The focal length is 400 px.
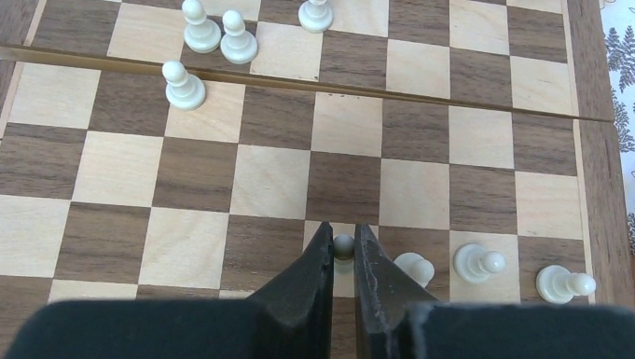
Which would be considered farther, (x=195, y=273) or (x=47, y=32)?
(x=47, y=32)

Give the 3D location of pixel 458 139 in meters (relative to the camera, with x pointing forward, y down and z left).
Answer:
(0.179, -0.018, -0.064)

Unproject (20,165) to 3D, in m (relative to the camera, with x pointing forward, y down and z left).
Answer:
(0.167, -0.005, 0.117)

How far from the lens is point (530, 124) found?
0.182 metres

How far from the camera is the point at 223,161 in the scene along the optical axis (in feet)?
0.562

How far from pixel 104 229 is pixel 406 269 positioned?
0.119 metres

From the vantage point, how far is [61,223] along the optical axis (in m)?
0.162

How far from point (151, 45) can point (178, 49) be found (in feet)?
0.039

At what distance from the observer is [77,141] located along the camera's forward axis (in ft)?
0.561

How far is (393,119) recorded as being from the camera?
0.179 metres

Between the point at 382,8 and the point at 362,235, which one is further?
the point at 382,8

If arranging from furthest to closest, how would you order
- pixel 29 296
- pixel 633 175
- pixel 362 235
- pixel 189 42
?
pixel 633 175, pixel 189 42, pixel 29 296, pixel 362 235

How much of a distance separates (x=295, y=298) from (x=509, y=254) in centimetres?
12.3

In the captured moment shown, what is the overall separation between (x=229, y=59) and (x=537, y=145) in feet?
0.474

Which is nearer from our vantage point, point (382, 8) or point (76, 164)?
point (76, 164)

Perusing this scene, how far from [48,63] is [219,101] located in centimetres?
7.8

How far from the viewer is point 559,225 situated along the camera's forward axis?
17.0 cm

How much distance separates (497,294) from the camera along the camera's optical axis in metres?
0.161

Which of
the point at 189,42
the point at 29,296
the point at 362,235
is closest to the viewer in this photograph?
the point at 362,235

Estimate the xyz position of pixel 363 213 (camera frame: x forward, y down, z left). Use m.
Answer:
(0.168, 0.014, -0.019)

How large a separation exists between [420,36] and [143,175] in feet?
0.458

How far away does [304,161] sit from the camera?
0.567 ft

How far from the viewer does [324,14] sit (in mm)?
184
